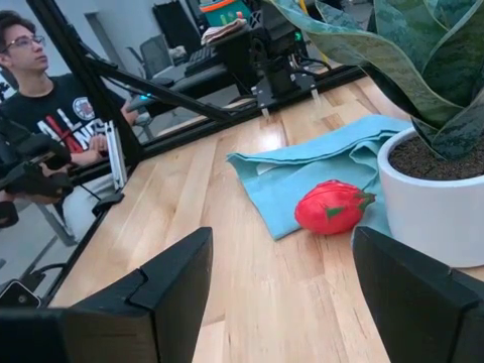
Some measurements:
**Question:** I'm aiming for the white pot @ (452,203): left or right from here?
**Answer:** right

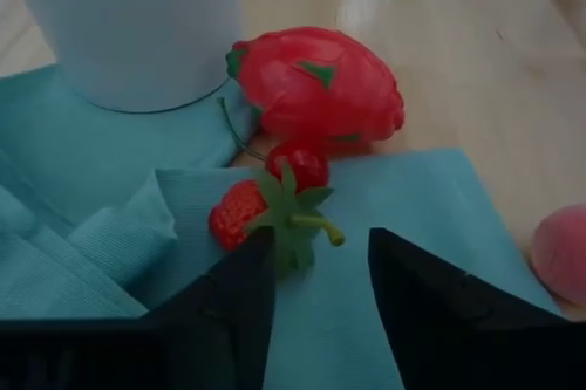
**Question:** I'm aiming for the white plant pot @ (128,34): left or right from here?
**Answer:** left

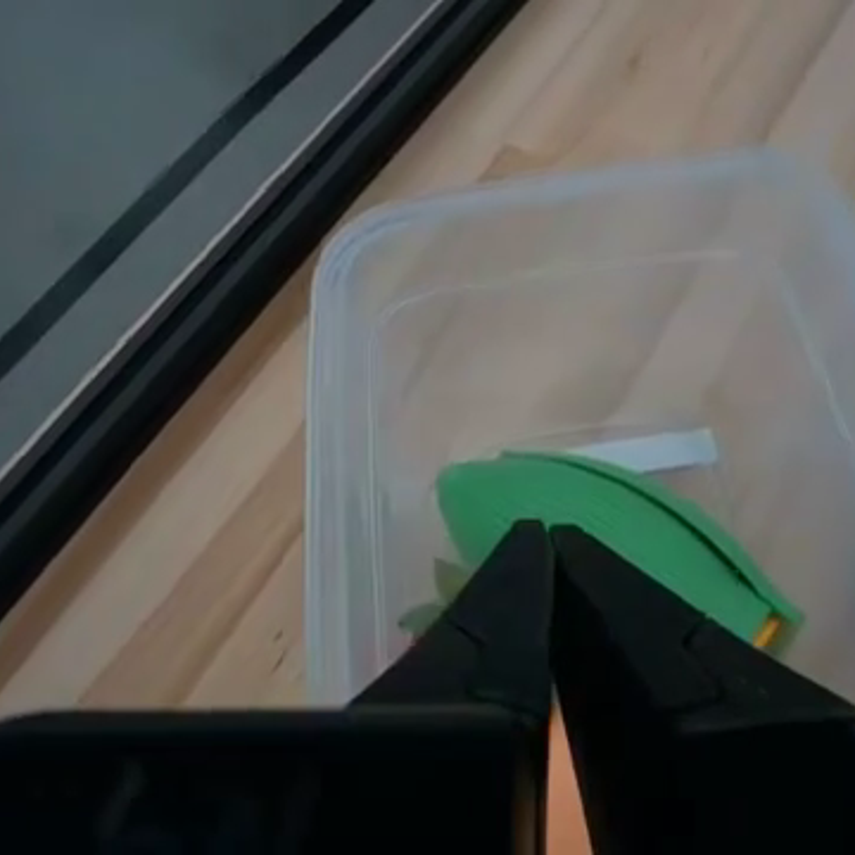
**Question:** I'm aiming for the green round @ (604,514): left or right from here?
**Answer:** right

